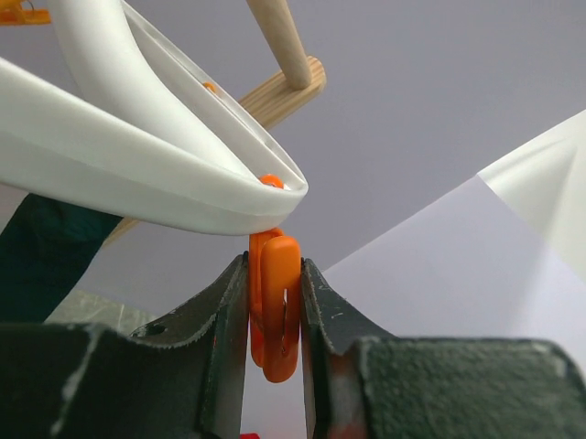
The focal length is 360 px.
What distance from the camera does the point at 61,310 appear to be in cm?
64.3

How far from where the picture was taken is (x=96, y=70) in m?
0.110

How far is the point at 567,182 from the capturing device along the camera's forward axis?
0.882 meters

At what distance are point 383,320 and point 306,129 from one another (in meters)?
0.523

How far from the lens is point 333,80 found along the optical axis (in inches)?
23.44

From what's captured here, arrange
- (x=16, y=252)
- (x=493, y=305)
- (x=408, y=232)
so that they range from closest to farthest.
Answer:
(x=16, y=252) → (x=493, y=305) → (x=408, y=232)

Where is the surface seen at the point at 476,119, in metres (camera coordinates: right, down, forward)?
(0.418, -0.232, 0.803)

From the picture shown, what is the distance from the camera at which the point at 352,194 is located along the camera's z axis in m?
0.831

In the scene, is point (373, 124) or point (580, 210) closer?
point (373, 124)

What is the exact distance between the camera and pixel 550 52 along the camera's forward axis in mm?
736

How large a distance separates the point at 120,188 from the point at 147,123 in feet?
0.105

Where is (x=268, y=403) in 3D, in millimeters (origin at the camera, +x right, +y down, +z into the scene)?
(-59, 471, 922)

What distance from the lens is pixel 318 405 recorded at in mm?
64

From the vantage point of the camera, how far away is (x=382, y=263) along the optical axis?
0.965 m

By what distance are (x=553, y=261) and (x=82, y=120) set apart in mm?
969

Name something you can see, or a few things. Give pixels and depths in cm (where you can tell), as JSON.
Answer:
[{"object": "white ring", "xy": [137, 174]}, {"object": "orange clip", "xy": [275, 311], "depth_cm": 13.1}]

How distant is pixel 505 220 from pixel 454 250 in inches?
5.61

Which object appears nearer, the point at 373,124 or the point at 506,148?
the point at 373,124
